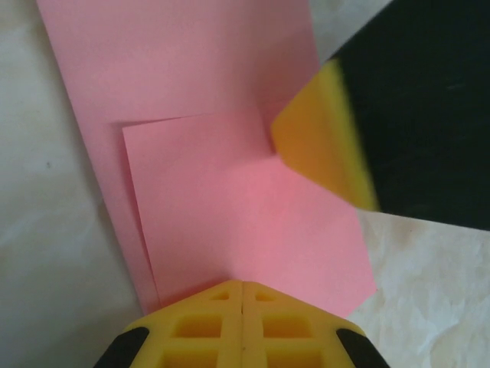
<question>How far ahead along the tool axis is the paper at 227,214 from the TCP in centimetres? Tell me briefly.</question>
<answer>Approximately 1.1 cm.</answer>
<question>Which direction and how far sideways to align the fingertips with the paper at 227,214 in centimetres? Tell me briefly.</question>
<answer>Probably 0.5 cm to the left.</answer>
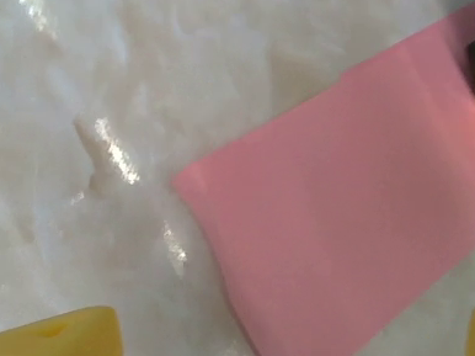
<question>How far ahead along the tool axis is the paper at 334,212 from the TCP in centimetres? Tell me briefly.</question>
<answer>Approximately 9.8 cm.</answer>
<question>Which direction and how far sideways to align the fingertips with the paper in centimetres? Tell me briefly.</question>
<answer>Probably 1.7 cm to the right.</answer>
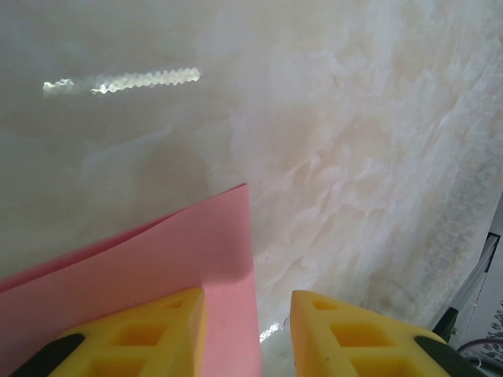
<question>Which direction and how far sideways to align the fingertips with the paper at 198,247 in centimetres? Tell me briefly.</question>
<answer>Probably 1.4 cm to the left.</answer>
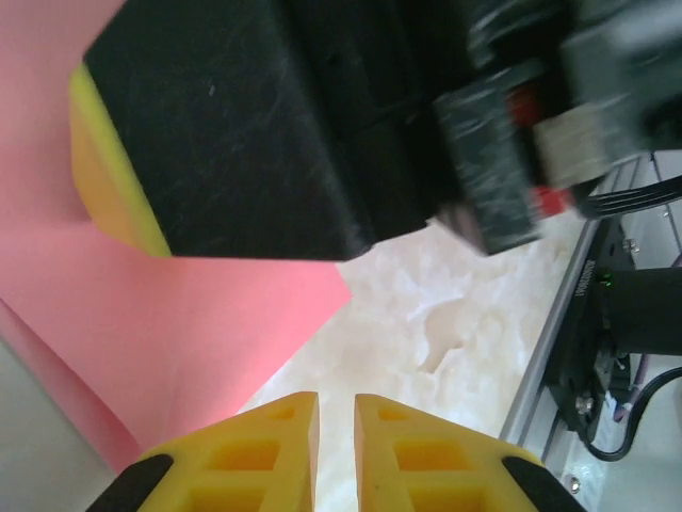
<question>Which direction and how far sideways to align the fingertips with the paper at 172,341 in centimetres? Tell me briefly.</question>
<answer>Probably 4.7 cm to the left.</answer>
